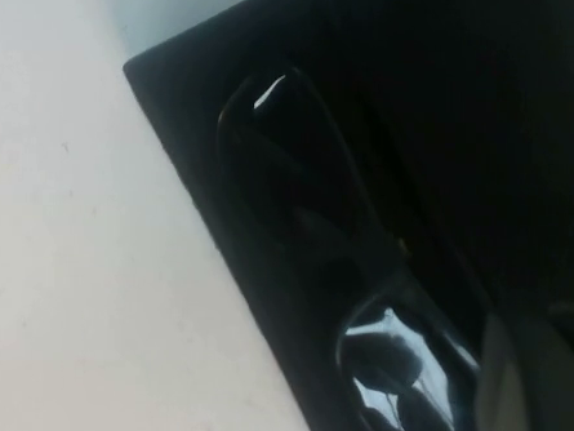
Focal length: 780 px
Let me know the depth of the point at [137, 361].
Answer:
The distance between the lens and the point at [137, 361] is 27.1 cm.
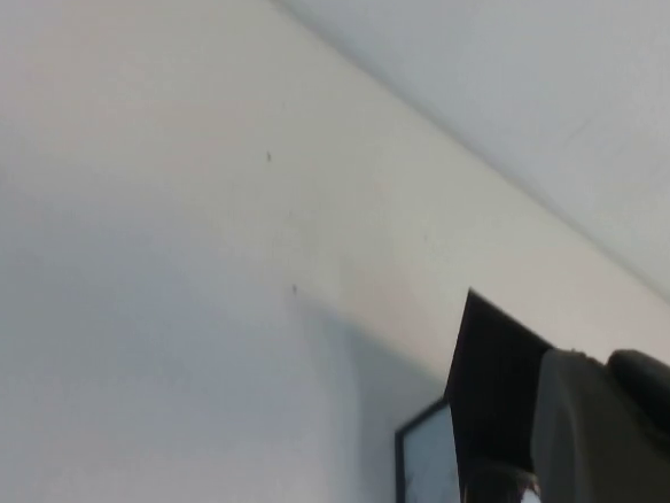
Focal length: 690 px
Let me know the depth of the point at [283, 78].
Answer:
The distance between the lens and the point at [283, 78] is 52.4 cm.
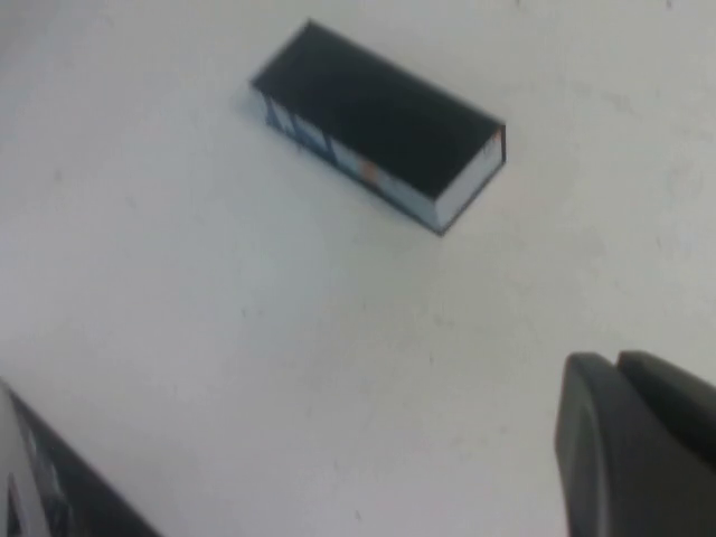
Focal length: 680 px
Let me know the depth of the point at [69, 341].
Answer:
The distance between the lens and the point at [69, 341] is 46.8 cm.
